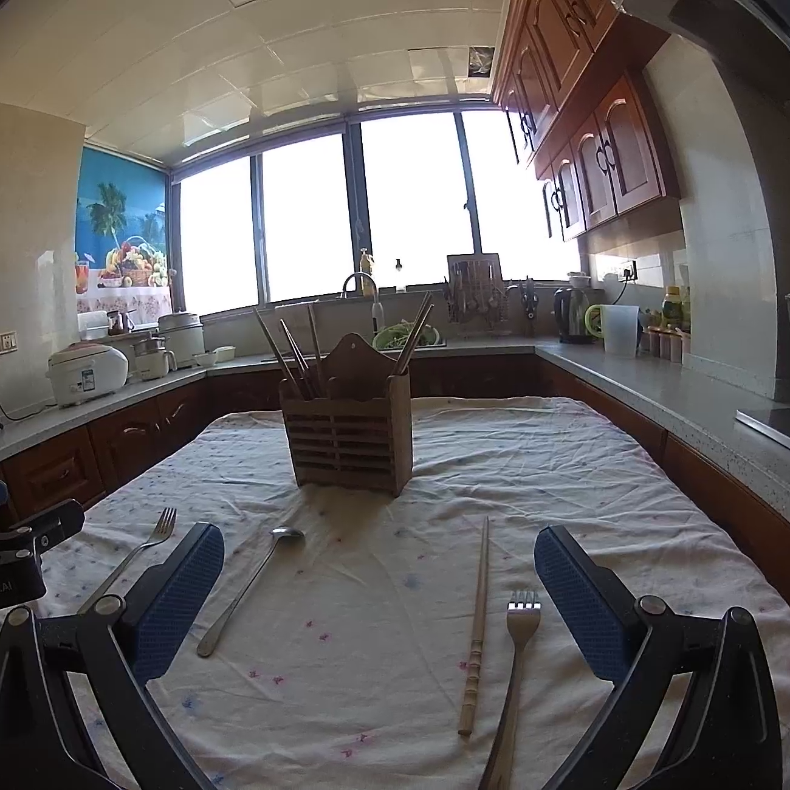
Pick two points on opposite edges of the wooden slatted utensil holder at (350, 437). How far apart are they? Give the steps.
True size ≈ 19.0 cm
Edges: (342, 337), (348, 487)
Size in pixels = √((348 - 342)² + (487 - 337)²) = 150 px
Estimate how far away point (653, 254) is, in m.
1.096
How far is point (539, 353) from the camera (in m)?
1.260
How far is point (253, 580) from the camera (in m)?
0.293
